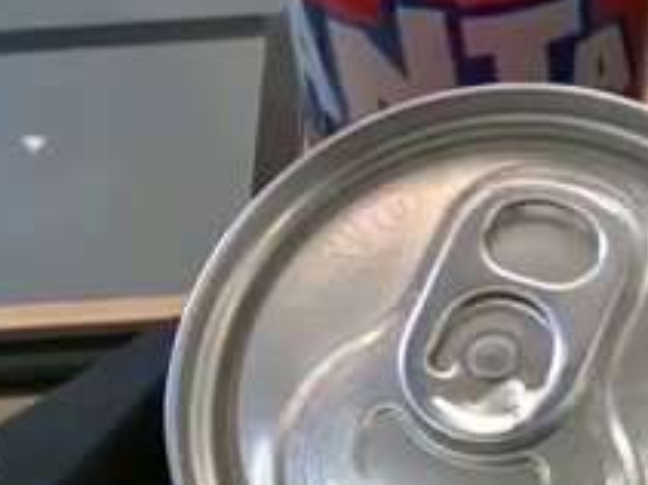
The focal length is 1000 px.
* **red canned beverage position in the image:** (520,382)
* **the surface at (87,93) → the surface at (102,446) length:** 75.6 inches
